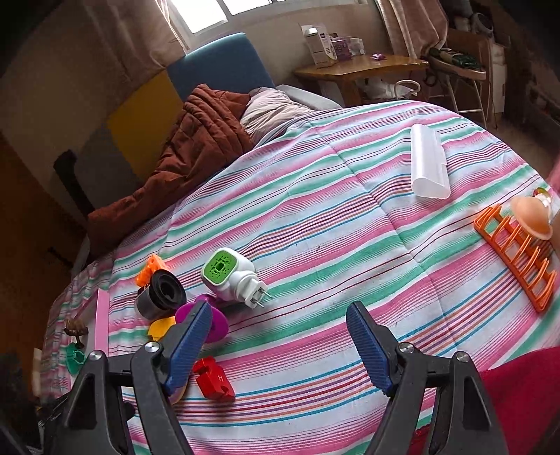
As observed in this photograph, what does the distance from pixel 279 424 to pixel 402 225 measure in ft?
0.77

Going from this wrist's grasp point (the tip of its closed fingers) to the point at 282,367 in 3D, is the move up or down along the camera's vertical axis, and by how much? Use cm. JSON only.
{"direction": "down", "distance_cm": 7.5}

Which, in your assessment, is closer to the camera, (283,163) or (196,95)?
(283,163)

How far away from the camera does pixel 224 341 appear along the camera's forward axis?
209 millimetres

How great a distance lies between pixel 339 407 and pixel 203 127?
0.56 metres

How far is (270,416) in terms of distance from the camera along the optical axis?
0.477 feet

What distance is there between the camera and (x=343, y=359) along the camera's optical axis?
0.518 ft

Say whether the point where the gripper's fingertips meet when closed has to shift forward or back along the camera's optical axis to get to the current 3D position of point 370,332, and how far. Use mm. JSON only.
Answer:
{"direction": "back", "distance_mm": 47}

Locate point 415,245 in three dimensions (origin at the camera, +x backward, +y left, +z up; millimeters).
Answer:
(-190, -141, -1)

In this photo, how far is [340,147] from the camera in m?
0.33

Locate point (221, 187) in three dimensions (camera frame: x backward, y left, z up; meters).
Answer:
(-0.385, 0.108, 0.106)

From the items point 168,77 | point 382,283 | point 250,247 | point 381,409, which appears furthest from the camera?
point 168,77

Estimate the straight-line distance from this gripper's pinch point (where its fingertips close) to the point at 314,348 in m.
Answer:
0.08

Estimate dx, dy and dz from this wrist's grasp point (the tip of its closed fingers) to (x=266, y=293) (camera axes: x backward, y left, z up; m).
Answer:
(-0.081, 0.014, -0.012)

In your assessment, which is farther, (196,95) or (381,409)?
(196,95)

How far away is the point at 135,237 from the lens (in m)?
0.42

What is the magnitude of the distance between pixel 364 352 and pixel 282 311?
13.2cm

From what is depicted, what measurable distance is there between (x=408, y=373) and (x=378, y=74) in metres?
0.92

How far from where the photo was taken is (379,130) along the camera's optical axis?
0.33m

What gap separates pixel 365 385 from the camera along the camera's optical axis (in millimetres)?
135

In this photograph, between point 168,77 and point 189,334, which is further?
point 168,77

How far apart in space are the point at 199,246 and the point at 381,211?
0.857ft

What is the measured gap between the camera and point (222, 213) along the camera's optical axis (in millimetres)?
342

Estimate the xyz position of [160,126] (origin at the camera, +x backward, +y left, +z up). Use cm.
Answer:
(-73.3, 51.7, 51.7)

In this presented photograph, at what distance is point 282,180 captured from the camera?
13.12 inches

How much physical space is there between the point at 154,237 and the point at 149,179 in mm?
139

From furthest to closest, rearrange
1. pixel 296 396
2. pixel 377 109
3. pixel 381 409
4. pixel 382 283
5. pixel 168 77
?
pixel 168 77
pixel 377 109
pixel 382 283
pixel 296 396
pixel 381 409
